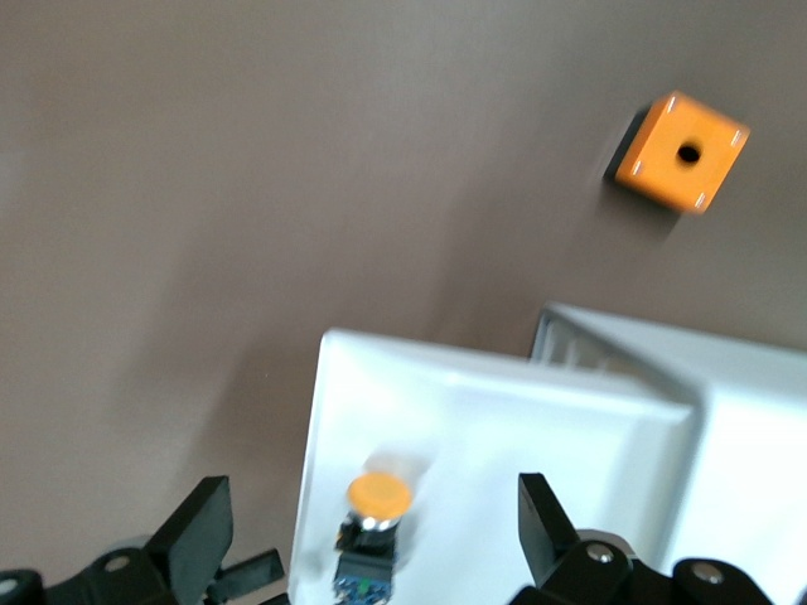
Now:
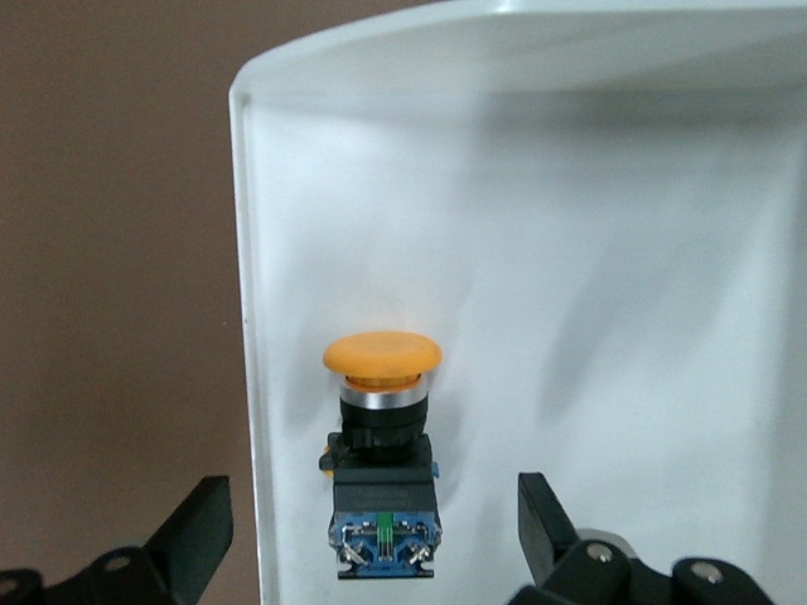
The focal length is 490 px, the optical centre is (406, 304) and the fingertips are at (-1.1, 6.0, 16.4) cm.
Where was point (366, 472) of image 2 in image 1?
[358, 556]
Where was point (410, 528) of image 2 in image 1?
[376, 589]
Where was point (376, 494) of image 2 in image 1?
[361, 569]
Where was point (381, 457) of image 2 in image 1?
[368, 550]
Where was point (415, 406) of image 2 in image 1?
[391, 528]
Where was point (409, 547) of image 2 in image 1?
[373, 598]
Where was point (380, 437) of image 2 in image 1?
[369, 541]
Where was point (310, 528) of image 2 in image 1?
[321, 566]
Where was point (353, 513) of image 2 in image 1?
[347, 576]
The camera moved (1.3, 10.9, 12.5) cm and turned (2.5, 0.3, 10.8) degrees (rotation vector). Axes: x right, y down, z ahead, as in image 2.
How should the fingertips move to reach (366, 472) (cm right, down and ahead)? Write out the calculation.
Match in image 1: (358, 556)
Lens distortion: small
Without the rotation = (358, 556) rotated by (-2.5, -0.3, -10.8) degrees = (406, 589)
Shift in y = 589 - 472 = 117 px
Pixels from centre = 589 - 304 = 285 px
Depth = (focal length × move down - pixels from centre × move ahead) / shift = (490 × 10.9 - 285 × 12.5) / 117 = (5341 - 3562.5) / 117 = 1778.5 / 117 = 15.2 cm
Right of the camera = (x - centre x) × depth / focal length = (366 - 406) × 15.2 / 490 = -1.2 cm
Down from the camera = (y - centre y) × depth / focal length = (472 - 304) × 15.2 / 490 = 5.2 cm
Offset = (right, down, depth) - fingertips = (-1.2, 5.2, 15.2) - (-1.1, 6.0, 16.4) = (-0.1, -0.8, -1.2) cm
Between the fingers? yes
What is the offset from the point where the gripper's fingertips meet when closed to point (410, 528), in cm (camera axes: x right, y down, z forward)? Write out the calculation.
Match in image 1: (376, 589)
Lens distortion: small
Without the rotation = (376, 589) rotated by (-2.5, -0.3, -10.8) degrees = (430, 619)
Shift in y = 619 - 528 = 91 px
Pixels from centre = 619 - 304 = 315 px
Depth = (focal length × move down - pixels from centre × move ahead) / shift = (490 × 10.9 - 315 × 12.5) / 91 = (5341 - 3937.5) / 91 = 1403.5 / 91 = 15.4 cm
Right of the camera = (x - centre x) × depth / focal length = (410 - 406) × 15.4 / 490 = 0.1 cm
Down from the camera = (y - centre y) × depth / focal length = (528 - 304) × 15.4 / 490 = 7.0 cm
Offset = (right, down, depth) - fingertips = (0.1, 7.0, 15.4) - (-1.1, 6.0, 16.4) = (1.2, 1.0, -1.0) cm
Between the fingers? maybe
